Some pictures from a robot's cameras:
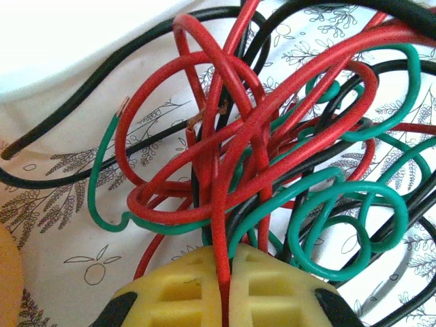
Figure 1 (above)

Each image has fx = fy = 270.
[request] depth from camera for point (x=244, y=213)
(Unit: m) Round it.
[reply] 0.08
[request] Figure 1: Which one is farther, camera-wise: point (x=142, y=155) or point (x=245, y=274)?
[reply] point (x=142, y=155)
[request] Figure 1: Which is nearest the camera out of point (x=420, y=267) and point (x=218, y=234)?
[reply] point (x=218, y=234)
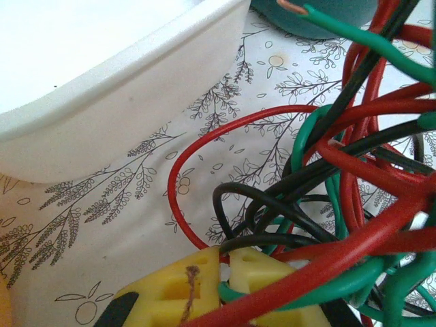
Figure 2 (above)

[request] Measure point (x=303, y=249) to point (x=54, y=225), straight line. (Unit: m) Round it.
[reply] 0.11
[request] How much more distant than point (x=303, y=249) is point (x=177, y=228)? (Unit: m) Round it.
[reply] 0.04
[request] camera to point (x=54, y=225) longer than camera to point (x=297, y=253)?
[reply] Yes
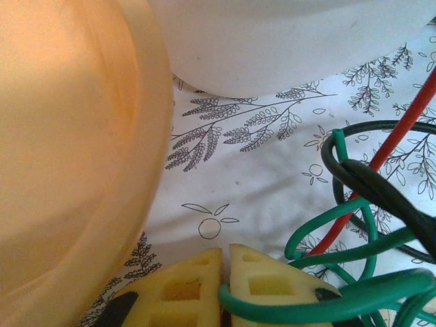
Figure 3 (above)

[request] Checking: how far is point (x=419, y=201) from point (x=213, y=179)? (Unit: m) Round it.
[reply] 0.09
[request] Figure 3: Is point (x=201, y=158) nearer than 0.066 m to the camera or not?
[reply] No
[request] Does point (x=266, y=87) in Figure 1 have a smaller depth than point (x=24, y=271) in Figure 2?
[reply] No
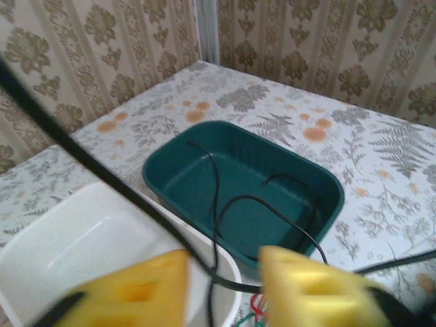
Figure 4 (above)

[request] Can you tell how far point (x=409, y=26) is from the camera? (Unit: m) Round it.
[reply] 0.46
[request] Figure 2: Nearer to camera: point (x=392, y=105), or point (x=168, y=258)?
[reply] point (x=392, y=105)
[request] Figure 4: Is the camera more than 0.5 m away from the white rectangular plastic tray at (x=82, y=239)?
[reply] No
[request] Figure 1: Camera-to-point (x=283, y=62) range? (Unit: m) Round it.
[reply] 0.15
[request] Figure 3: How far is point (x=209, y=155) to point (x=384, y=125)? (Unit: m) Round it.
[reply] 0.08
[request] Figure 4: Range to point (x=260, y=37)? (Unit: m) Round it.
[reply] 0.65
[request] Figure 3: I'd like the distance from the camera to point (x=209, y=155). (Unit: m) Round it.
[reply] 0.11
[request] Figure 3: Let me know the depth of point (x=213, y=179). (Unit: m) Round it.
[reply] 0.11
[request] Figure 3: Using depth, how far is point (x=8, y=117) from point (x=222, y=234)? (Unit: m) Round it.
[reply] 0.10
